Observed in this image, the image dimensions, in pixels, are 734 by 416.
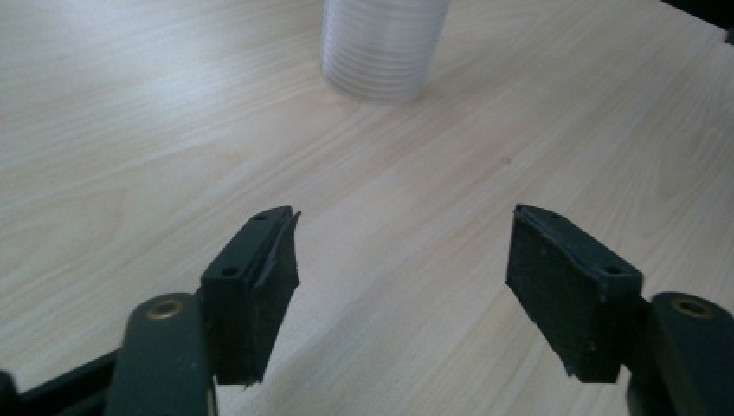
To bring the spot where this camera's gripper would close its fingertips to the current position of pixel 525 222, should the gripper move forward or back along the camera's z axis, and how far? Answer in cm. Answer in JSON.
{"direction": "back", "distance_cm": 2.3}

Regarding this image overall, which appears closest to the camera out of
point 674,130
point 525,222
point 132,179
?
point 525,222

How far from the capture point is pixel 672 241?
0.669 feet

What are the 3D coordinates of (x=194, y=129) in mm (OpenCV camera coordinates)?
(-91, -42, 196)

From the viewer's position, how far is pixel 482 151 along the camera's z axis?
22.3 cm

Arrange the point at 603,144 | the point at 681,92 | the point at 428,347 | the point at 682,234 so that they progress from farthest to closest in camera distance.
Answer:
the point at 681,92, the point at 603,144, the point at 682,234, the point at 428,347

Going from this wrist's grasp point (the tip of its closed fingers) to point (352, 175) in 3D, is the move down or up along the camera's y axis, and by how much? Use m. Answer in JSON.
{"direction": "up", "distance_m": 0.024}

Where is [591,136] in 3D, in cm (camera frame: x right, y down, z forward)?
(15.1, -4.9, 25.1)

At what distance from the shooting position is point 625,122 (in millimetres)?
268

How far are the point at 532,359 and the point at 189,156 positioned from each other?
18.0cm

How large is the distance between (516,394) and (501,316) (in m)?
0.031

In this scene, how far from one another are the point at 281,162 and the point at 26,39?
0.569 feet

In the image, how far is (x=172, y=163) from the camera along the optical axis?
0.181 m

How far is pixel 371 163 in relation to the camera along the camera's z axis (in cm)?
20.2

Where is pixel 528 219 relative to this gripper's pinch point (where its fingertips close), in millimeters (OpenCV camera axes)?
(30, -5, -23)

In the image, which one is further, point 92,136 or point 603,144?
point 603,144

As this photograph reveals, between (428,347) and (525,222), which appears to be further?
(428,347)

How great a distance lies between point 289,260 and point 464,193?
129mm

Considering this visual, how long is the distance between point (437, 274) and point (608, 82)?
247 millimetres

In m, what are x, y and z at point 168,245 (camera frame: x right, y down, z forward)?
(-0.083, 0.015, 0.156)

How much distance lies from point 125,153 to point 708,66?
1.568ft

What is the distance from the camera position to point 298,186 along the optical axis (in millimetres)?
185

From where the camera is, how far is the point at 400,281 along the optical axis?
0.535 feet

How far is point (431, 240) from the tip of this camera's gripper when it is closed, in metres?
0.069

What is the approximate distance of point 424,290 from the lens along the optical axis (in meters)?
0.162

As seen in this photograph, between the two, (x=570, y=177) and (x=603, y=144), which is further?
(x=603, y=144)

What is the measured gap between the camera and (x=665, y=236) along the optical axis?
8.09 inches
